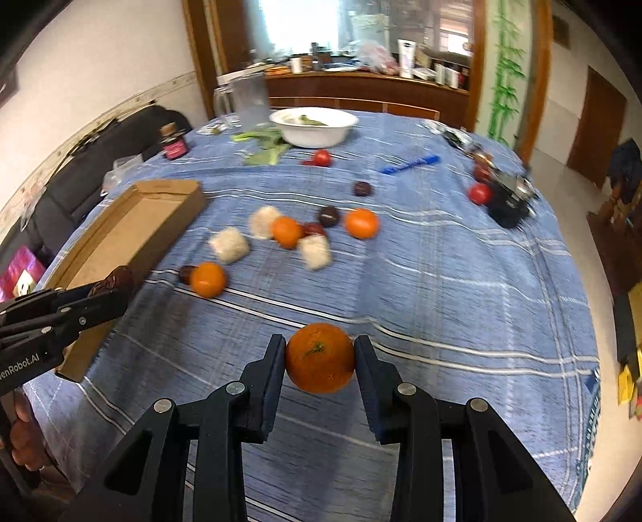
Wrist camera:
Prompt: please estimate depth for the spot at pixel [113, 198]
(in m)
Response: 0.391 meters

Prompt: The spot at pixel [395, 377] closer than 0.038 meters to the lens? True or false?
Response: false

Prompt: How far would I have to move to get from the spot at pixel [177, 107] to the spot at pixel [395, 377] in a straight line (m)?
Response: 1.858 meters

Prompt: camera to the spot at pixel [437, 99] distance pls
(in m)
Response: 0.640 meters

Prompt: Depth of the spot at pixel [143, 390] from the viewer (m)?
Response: 0.161 meters

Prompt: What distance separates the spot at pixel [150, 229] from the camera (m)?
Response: 0.300 meters

